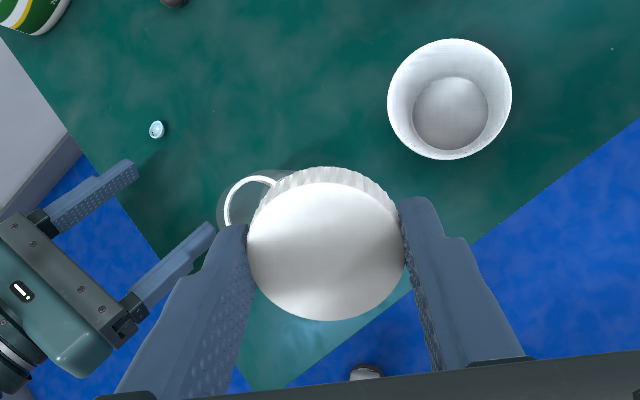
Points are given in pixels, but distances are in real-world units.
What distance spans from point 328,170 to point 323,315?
0.049m

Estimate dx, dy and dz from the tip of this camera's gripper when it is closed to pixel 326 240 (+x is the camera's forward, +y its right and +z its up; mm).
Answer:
(-14, 0, 0)

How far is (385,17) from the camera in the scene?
33.6 centimetres

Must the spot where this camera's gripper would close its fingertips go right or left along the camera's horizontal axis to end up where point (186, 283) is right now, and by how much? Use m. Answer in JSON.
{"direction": "left", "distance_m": 0.038}

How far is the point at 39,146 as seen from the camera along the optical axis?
1.234 metres

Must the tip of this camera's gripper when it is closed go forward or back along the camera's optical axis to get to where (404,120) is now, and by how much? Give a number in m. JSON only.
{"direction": "forward", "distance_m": 0.155}

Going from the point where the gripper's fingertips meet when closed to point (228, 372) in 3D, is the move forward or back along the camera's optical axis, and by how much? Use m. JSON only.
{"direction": "back", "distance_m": 0.041}

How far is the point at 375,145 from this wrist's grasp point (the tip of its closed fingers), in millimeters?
201

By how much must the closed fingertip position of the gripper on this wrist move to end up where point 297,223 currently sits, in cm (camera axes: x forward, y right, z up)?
(-1.6, -0.9, 0.5)

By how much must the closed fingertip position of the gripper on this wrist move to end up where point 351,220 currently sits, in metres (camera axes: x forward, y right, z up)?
(-0.017, 0.007, 0.006)

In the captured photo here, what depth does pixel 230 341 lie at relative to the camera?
0.381 feet

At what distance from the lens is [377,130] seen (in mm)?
341

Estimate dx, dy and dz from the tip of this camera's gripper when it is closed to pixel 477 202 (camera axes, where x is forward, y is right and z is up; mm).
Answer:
(169, 111, 11)

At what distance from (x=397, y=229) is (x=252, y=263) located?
0.154 feet

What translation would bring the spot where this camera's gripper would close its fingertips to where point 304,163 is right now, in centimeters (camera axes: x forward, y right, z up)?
(20.8, -1.5, 4.2)

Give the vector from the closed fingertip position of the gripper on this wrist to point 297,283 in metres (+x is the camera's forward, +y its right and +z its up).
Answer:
(-0.007, -0.009, -0.015)

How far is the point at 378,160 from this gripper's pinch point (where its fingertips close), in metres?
0.199

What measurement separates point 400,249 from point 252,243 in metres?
0.046

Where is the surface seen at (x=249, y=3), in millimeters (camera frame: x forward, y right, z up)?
(369, -58, 163)

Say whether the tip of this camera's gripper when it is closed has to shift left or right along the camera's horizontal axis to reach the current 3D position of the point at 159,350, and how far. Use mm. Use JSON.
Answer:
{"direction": "left", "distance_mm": 37}
